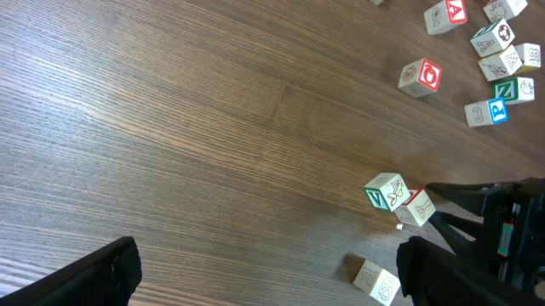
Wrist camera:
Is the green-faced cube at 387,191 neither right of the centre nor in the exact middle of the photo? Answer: No
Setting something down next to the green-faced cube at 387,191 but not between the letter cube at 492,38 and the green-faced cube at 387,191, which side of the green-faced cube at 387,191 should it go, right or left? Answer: Left
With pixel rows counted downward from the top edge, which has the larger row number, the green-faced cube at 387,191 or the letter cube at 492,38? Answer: The green-faced cube
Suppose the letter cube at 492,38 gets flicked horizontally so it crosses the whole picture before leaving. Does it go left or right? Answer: Left
